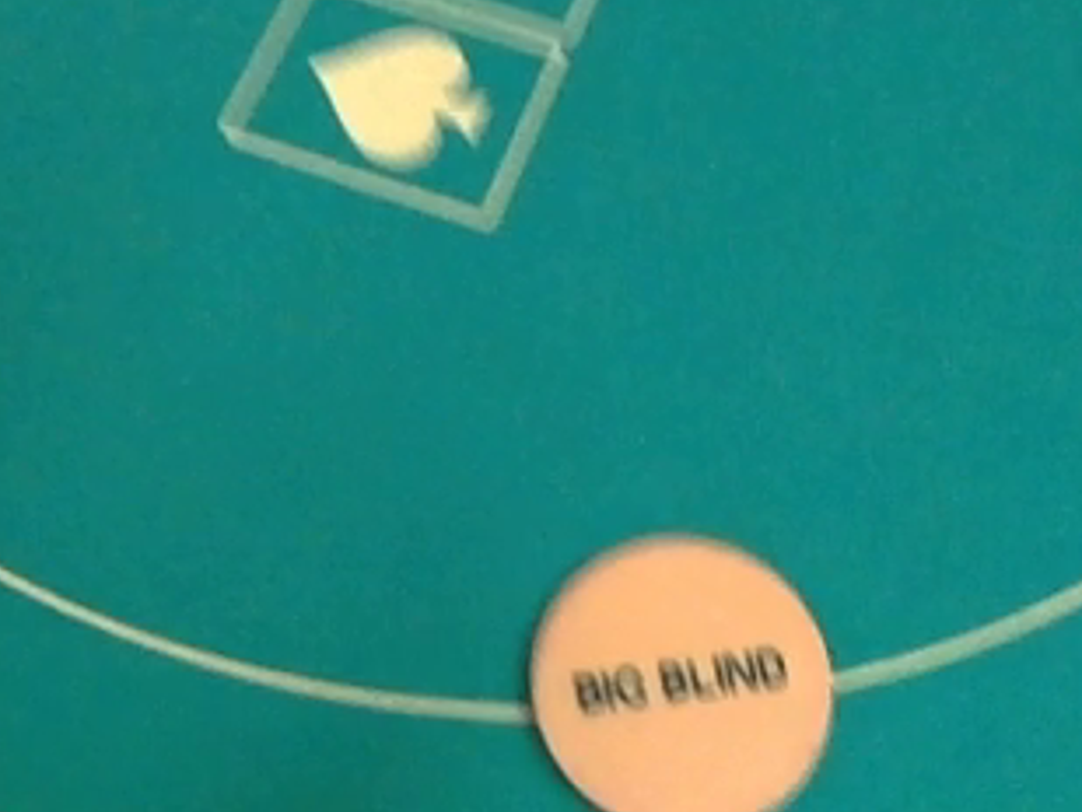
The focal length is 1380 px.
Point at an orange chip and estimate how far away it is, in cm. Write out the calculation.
Pixel: (681, 659)
Edge pixels: (533, 686), (831, 686)
Span in pixels = 831 - 533 = 298 px
Actual span ~ 4.9 cm
Depth = focal length * actual span / span in pixels = 1380 * 4.9 / 298 = 22.7 cm
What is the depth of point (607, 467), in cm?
24.0
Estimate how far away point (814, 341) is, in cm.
24.9
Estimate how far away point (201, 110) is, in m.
0.266
